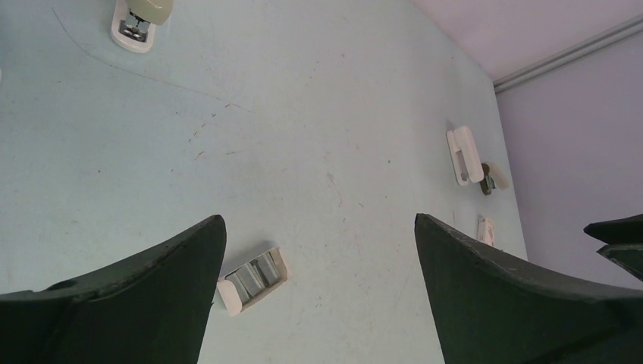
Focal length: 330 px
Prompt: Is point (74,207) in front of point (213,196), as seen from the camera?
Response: yes

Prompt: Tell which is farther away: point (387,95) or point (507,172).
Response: Of point (387,95) and point (507,172), the more remote from the camera is point (507,172).

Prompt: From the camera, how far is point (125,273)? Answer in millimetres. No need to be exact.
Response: Point (125,273) has a depth from the camera of 82 millimetres.

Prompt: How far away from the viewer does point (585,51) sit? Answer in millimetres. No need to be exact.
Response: The camera sees point (585,51) at a depth of 759 millimetres.

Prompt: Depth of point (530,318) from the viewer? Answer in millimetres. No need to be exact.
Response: In this image, the depth of point (530,318) is roughly 67 millimetres.

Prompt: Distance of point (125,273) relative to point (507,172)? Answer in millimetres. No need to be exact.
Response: The distance of point (507,172) from point (125,273) is about 864 millimetres.

